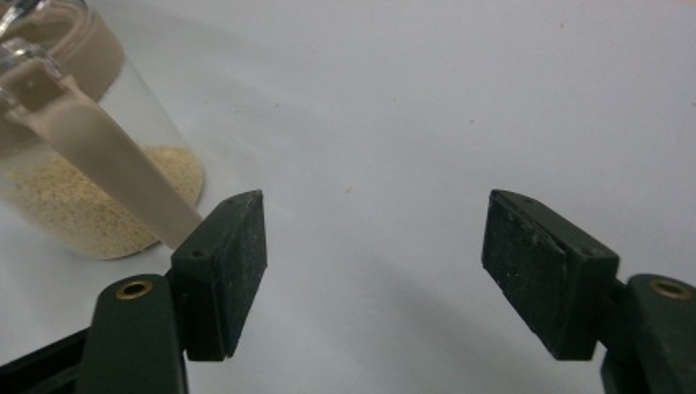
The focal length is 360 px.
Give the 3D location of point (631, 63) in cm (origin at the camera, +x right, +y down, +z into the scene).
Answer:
(16.6, -7.8, 20.7)

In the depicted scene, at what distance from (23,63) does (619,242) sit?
216mm

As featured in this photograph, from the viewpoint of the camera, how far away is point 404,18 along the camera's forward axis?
277mm

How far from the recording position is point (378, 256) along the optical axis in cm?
15.7

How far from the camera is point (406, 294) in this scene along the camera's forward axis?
0.145 metres

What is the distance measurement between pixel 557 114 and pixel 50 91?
220 millimetres

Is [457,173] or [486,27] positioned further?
[486,27]

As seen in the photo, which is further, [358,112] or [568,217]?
[358,112]

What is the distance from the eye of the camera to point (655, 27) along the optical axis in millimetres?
223

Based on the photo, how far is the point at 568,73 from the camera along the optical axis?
210 mm

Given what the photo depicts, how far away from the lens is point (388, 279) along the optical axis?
150 millimetres

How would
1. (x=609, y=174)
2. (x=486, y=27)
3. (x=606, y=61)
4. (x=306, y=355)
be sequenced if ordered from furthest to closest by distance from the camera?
(x=486, y=27) → (x=606, y=61) → (x=609, y=174) → (x=306, y=355)

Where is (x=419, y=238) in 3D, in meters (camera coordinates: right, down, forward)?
(0.032, 0.019, 0.160)

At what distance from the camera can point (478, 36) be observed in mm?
247

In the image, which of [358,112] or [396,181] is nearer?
[396,181]

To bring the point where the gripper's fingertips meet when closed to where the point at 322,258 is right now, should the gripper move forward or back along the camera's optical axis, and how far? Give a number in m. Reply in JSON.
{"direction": "forward", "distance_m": 0.049}

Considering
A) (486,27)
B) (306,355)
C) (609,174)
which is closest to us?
(306,355)

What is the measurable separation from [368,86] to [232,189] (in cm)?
10.9

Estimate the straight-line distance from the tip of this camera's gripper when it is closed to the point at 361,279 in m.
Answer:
0.049

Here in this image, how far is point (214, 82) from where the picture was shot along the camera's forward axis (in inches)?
10.42

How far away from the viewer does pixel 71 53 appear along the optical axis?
0.392 feet

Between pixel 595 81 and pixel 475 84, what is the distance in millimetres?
65

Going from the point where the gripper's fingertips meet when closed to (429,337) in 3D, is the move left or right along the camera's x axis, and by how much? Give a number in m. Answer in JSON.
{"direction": "right", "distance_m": 0.022}

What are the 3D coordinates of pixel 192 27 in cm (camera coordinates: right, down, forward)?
(-14.3, -15.7, 32.8)

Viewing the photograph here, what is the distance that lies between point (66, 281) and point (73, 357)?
0.491 ft

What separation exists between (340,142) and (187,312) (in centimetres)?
15.0

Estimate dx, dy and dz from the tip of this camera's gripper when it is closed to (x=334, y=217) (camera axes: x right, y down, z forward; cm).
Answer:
(-1.5, 0.4, 6.2)
